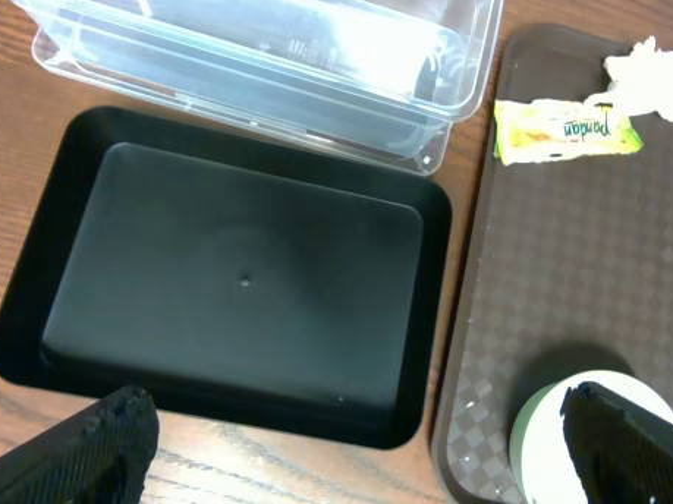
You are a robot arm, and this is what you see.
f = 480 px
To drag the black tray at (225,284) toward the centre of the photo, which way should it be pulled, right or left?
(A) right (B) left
(A) right
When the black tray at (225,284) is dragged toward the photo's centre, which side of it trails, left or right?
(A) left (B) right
(A) left
